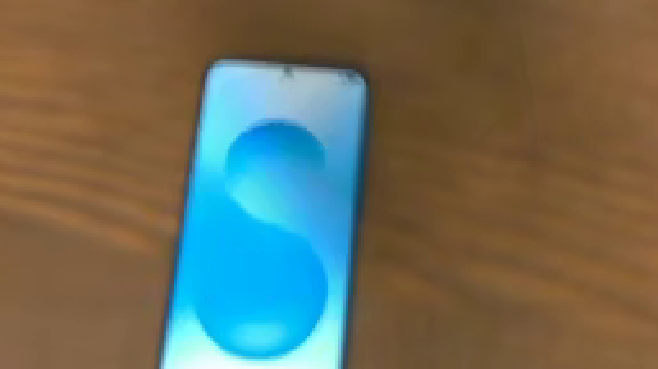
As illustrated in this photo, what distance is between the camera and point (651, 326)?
1.175 ft

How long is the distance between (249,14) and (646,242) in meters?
0.209

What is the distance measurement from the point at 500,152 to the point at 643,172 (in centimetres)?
6.6

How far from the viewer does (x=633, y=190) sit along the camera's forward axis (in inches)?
14.67

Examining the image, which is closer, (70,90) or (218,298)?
(218,298)

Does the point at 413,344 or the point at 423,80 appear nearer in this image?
the point at 413,344

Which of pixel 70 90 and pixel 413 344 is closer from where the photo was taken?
pixel 413 344

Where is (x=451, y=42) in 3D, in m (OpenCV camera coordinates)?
(0.059, -0.068, 0.390)

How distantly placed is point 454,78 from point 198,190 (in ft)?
0.420

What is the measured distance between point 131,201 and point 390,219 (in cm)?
11.4

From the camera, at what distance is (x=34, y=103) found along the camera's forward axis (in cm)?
38.1

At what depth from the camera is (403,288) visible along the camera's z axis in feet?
1.187

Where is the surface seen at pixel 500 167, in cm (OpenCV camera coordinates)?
(7.8, -0.8, 37.5)

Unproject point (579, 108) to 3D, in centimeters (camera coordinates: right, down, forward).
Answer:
(11.7, -3.5, 38.2)

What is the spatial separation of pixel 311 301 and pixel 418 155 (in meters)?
0.082

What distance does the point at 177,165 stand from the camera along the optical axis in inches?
14.73

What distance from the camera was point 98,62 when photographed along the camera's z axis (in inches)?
15.19

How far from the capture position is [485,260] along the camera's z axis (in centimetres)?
36.5

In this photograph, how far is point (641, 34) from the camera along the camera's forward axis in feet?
1.285

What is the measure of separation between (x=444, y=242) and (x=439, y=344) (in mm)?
43

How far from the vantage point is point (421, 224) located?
368 mm
